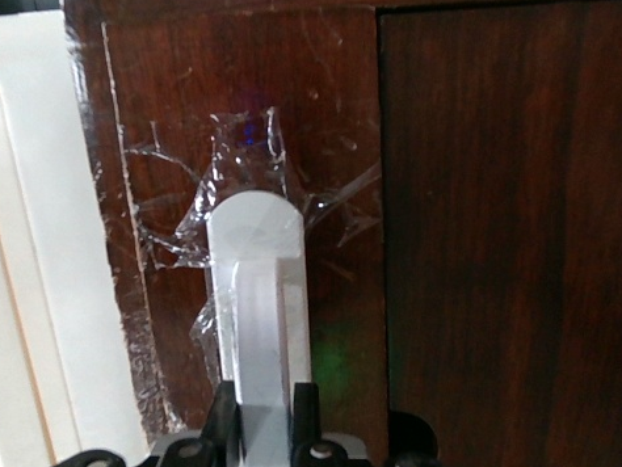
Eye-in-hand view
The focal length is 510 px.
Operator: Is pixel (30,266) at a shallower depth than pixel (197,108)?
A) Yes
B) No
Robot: B)
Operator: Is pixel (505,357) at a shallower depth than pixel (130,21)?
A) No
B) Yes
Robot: A)
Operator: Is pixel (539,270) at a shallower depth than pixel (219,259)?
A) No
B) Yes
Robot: A)
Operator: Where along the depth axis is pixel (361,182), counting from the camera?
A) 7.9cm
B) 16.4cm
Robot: B)
